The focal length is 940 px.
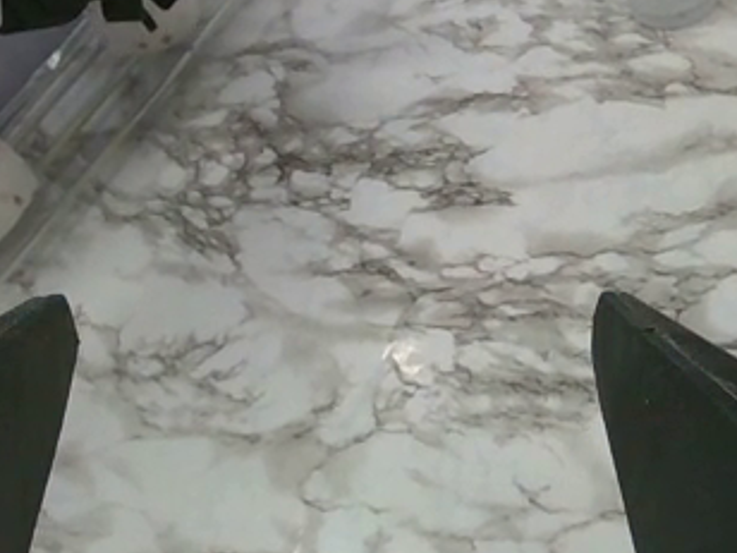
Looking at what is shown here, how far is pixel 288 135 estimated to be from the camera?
2.454 feet

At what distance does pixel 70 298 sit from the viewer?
0.730 meters

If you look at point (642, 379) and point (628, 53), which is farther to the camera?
point (628, 53)

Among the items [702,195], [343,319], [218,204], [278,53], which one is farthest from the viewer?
[278,53]

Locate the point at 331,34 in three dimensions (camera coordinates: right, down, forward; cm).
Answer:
(-3.3, -21.1, 80.7)

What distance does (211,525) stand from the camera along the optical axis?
56.7cm

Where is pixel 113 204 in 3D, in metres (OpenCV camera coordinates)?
(-0.213, -0.060, 0.781)

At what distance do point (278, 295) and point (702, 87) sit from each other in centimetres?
31.9

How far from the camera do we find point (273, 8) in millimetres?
865

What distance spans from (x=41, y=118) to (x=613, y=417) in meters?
0.854

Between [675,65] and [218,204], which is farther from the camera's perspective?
[218,204]

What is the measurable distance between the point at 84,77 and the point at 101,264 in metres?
0.262

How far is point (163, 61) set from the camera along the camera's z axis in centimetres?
88.1

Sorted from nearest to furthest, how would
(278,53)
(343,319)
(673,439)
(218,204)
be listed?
(673,439) → (343,319) → (218,204) → (278,53)

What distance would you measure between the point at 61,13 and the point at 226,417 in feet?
0.880

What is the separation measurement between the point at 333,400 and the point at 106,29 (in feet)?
1.728

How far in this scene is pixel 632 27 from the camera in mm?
677

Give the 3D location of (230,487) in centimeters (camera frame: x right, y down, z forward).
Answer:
(-8.3, 12.6, 57.7)

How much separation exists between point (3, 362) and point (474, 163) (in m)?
0.555

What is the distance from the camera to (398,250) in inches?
25.04

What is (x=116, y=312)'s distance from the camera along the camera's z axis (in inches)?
27.67

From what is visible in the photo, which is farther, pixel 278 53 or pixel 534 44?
pixel 278 53

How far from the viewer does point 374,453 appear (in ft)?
1.816
